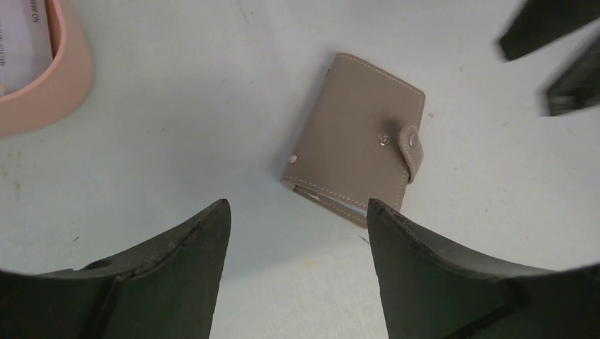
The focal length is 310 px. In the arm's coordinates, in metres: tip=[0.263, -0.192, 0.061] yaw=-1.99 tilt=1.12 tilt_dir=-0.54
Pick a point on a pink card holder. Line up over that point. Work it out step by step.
Pink card holder: at (70, 74)
Going straight down, the gripper lands at: (280, 215)
Offset right in the image ≈ -0.119 m
Offset up in the image ≈ 0.072 m
Image right, in the arm's axes = (cos(yaw), sin(yaw)) = (cos(-1.99), sin(-1.99)) = (-0.407, -0.913)
Image up, in the arm's axes = (-sin(yaw), cos(yaw)) = (0.913, -0.407)
Move = offset right × image right + offset up × image up = -0.119 × (-0.407, -0.913) + 0.072 × (0.913, -0.407) = (0.114, 0.079) m
New position = tip + move = (0.263, -0.192) + (0.114, 0.079) = (0.377, -0.113) m
Length of the move = √(0.114² + 0.079²) = 0.139 m
Lined up to begin with (within 0.02 m)? 0.139 ≥ 0.02, so no
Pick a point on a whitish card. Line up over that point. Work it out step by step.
Whitish card: at (25, 42)
Going straight down, the gripper lands at: (280, 215)
Offset right in the image ≈ -0.147 m
Offset up in the image ≈ 0.092 m
Image right, in the arm's axes = (cos(yaw), sin(yaw)) = (cos(-1.99), sin(-1.99)) = (-0.407, -0.913)
Image up, in the arm's axes = (-sin(yaw), cos(yaw)) = (0.913, -0.407)
Move = offset right × image right + offset up × image up = -0.147 × (-0.407, -0.913) + 0.092 × (0.913, -0.407) = (0.144, 0.097) m
New position = tip + move = (0.263, -0.192) + (0.144, 0.097) = (0.407, -0.095) m
Length of the move = √(0.144² + 0.097²) = 0.174 m
Lined up to begin with (within 0.02 m)? 0.174 ≥ 0.02, so no
